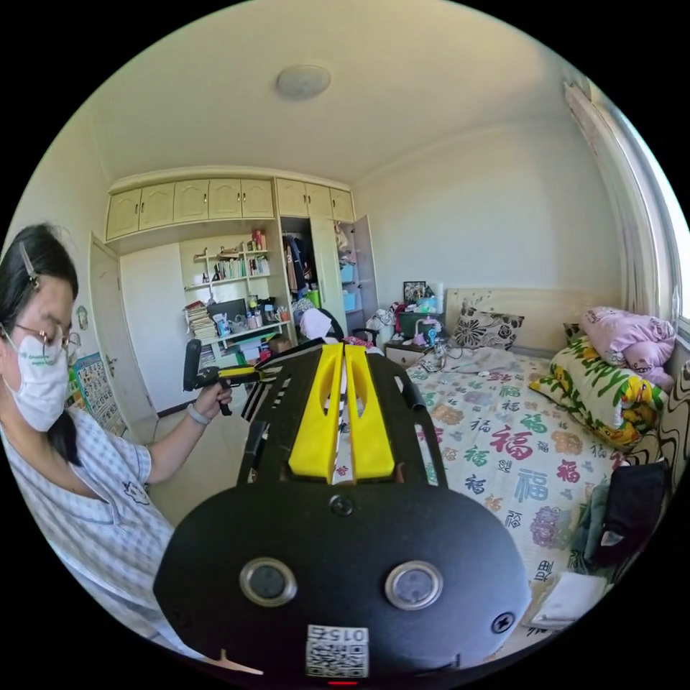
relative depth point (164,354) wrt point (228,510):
1.97 meters
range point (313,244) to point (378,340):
1.50 meters
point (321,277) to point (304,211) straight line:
0.94 meters
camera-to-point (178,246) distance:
1.90 meters
